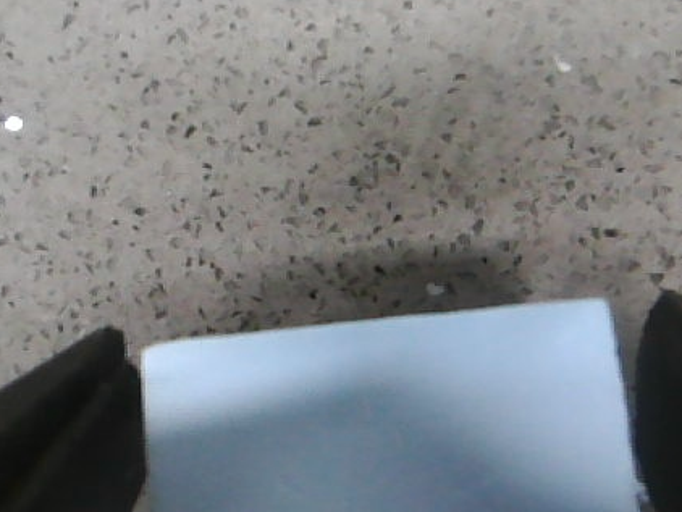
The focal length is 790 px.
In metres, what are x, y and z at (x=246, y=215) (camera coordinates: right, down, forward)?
(-0.019, -0.008, 0.160)

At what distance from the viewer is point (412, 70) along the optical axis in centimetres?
16.2

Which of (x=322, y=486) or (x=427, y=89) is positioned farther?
(x=427, y=89)

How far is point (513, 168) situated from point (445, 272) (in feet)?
0.08

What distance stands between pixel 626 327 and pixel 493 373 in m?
0.07

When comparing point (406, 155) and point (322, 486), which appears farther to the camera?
point (406, 155)

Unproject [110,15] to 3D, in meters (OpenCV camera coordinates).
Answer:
(-0.048, -0.050, 0.168)

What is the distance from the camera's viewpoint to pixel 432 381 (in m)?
0.10

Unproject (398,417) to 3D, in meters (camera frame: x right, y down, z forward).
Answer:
(0.007, 0.019, 0.095)

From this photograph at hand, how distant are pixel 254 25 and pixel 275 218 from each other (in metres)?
0.04

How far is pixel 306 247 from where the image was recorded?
15.8cm

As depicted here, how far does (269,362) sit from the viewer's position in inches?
3.84

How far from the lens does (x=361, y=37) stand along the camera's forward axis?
0.537ft

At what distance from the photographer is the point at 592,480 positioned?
0.304 ft

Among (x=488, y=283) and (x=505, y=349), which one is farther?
(x=488, y=283)

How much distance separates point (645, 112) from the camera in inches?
6.19

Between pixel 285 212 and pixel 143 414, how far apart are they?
63mm

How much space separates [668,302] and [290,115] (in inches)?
3.42

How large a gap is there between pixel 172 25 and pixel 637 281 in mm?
108

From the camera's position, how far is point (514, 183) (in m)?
0.16

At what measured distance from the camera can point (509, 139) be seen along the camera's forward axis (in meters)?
0.16
